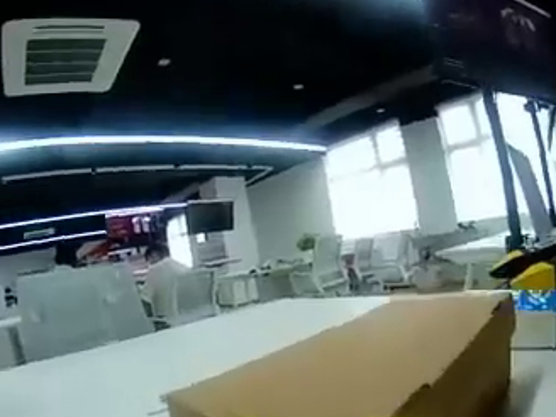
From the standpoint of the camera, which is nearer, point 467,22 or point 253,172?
point 467,22

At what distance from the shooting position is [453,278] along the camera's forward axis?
148.31 inches

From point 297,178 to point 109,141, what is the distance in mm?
3366

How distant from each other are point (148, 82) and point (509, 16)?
2.93 m

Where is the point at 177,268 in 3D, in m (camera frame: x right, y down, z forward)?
(-0.770, 0.437, 2.610)

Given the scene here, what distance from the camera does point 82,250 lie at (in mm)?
5404

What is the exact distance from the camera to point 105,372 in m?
0.59

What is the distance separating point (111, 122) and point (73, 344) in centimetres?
310.1

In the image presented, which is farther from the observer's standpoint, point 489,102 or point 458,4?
point 489,102

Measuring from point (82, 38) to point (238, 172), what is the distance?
444.8 cm

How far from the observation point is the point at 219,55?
2.91 metres

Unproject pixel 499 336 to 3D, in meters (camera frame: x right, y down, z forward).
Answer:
(0.190, 0.104, 0.249)

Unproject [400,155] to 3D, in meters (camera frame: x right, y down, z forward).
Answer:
(1.755, -0.814, 4.934)

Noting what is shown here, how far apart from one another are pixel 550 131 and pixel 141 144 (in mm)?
4447

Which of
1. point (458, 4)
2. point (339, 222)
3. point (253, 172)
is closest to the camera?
point (458, 4)

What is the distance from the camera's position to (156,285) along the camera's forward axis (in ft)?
8.47

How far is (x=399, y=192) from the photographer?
16.143 ft

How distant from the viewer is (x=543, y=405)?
0.22m

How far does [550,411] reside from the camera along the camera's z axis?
0.666ft

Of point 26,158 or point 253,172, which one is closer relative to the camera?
point 26,158

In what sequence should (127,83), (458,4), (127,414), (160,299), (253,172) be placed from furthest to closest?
1. (253,172)
2. (127,83)
3. (160,299)
4. (458,4)
5. (127,414)

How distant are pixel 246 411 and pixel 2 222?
20.471 feet

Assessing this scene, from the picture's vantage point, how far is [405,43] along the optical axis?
317.5 cm
